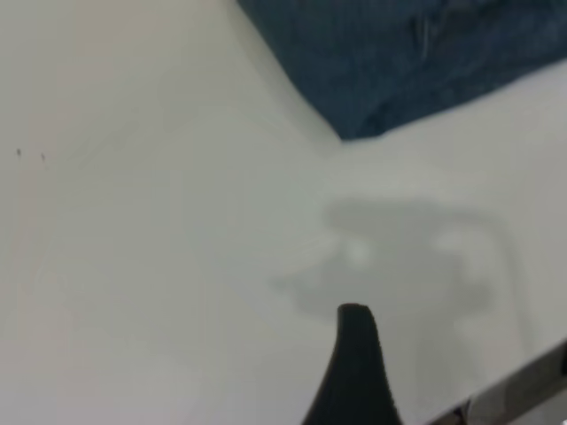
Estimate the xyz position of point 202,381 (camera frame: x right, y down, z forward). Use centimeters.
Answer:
(-6.9, 13.0, 43.5)

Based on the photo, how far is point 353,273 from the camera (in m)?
0.443

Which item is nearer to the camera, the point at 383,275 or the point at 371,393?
the point at 371,393

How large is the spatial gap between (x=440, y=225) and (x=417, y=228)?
0.065 ft

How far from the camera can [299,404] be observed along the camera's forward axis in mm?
439

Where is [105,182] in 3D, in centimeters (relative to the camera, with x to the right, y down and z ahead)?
(-15.2, -3.0, 45.3)

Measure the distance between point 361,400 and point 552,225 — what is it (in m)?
0.422

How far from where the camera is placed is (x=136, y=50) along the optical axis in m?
0.479

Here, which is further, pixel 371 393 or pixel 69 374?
pixel 69 374

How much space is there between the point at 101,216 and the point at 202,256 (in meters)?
0.089

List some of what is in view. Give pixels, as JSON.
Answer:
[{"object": "pants", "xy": [399, 61]}]

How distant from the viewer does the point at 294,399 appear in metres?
0.438

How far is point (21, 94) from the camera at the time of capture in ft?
1.556

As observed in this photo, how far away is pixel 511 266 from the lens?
452 millimetres

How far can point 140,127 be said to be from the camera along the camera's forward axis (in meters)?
0.464

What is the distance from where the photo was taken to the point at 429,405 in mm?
443

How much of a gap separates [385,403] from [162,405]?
0.383 m

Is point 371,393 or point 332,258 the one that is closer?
point 371,393
